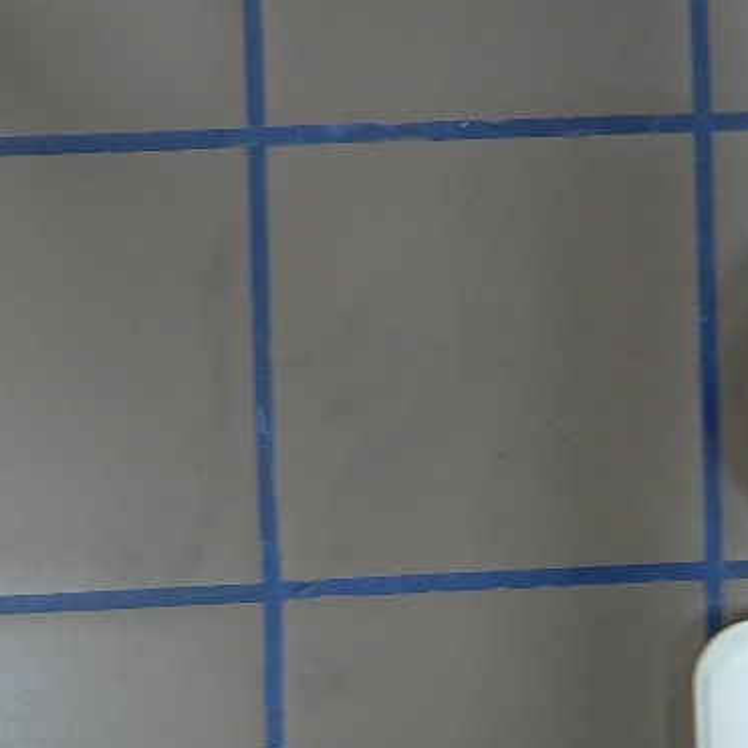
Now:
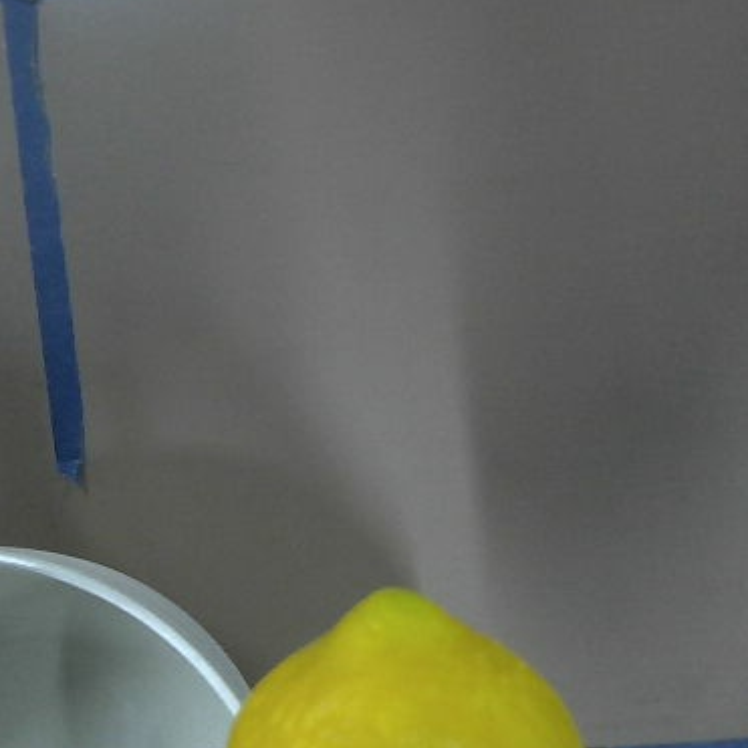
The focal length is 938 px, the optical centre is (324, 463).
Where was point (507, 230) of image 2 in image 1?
[43, 306]
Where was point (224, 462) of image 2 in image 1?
out of view
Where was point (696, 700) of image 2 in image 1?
[139, 565]
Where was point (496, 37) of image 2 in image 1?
[41, 206]
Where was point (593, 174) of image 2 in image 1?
[89, 280]
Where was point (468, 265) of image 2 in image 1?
[22, 322]
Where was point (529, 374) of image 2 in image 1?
[53, 382]
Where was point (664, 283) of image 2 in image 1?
[124, 339]
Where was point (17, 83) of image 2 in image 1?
out of view
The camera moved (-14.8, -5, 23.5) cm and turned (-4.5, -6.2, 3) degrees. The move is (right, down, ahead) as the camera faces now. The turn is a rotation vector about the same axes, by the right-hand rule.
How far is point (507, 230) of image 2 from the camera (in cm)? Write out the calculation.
Match in image 1: (43, 306)
Lens distortion: small
Corrected for the turn = (43, 306) rotated by (4.5, 6.2, -3) degrees = (138, 247)
Disparity in x = 138 - 507 = -369 px
Pixels from centre = 138 - 324 = -186 px
Depth = (focal length * move right - pixels from centre * move ahead) / disparity = (938 * (-14.8) - (-186) * 23.5) / (-369) = (-13882.4 - (-4371)) / (-369) = -9511.4 / (-369) = 25.8 cm
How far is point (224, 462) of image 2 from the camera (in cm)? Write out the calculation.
Match in image 1: out of view, so can't triangulate
Depth ≈ 27.2 cm
